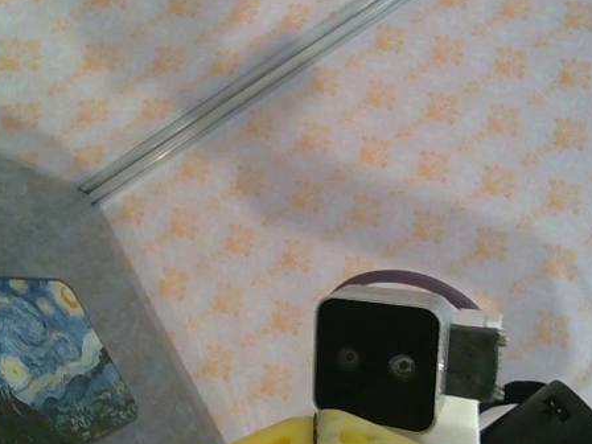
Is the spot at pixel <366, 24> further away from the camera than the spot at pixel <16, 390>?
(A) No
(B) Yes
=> (B)
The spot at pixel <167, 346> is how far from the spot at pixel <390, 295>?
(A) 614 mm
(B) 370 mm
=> (A)
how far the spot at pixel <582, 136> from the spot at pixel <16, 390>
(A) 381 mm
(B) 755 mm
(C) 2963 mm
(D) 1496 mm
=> (B)
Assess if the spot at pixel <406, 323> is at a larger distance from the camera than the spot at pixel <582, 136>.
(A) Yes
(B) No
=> (B)
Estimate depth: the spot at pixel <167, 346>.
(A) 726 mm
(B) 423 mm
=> (A)
